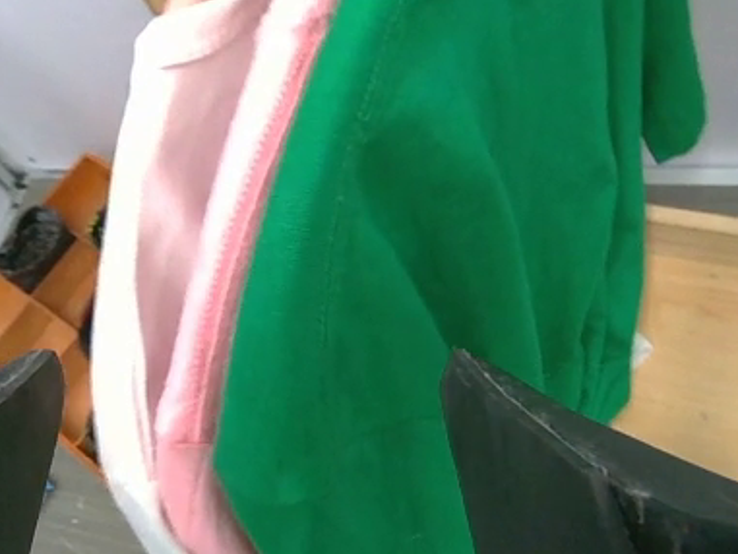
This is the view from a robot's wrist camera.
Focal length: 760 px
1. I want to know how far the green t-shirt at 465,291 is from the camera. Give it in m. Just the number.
0.250
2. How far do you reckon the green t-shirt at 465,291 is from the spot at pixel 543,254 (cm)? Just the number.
14.0
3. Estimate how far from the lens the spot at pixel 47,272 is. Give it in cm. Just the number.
76.9
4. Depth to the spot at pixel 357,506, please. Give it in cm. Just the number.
22.6
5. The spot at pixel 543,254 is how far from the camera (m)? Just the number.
0.380
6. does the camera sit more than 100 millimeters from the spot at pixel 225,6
yes
